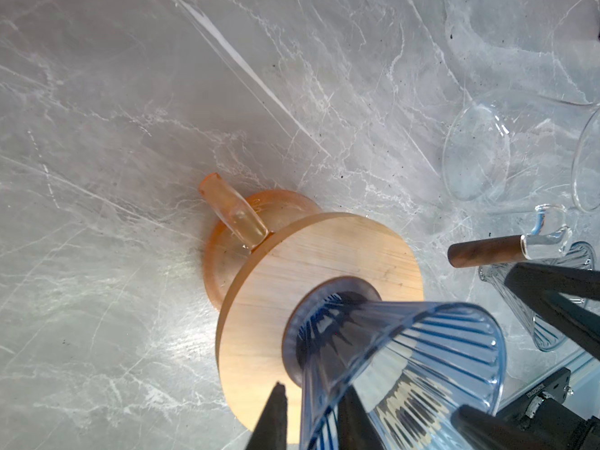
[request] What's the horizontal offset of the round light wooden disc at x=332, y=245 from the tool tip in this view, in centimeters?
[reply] 1.0 centimeters right
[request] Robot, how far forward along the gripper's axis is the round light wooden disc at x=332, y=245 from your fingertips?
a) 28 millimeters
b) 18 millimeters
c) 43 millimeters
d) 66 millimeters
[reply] d
